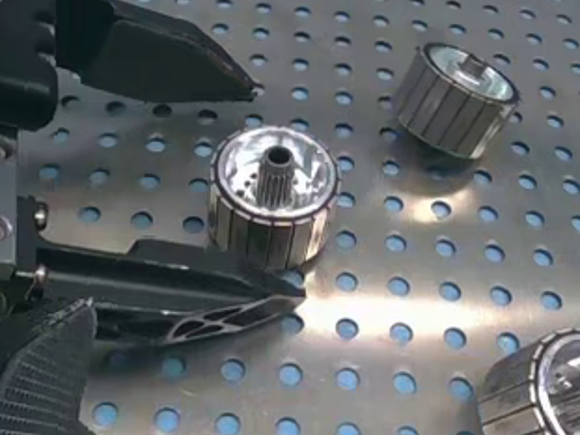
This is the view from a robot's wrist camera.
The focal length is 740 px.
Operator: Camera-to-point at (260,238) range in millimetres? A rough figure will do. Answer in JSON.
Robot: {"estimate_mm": 212}
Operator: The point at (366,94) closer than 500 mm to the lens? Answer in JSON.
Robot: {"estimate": true}
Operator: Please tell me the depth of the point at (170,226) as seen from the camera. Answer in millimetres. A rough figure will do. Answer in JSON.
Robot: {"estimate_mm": 227}
